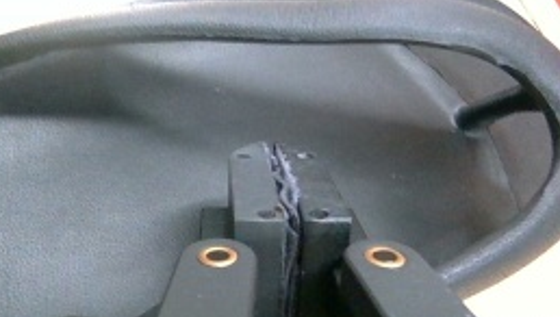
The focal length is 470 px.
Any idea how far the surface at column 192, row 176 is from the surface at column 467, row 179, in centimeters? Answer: Best guess: 10.1 cm.
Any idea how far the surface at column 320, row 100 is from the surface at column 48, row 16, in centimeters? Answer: Best guess: 9.5 cm.
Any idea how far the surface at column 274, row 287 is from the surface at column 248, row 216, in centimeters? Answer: Best guess: 1.3 cm.
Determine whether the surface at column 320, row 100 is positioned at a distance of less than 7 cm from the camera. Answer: no
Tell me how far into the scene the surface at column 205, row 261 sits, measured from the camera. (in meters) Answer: Close to 0.071 m.
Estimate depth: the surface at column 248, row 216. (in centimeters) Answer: It's roughly 8.1 cm from the lens.
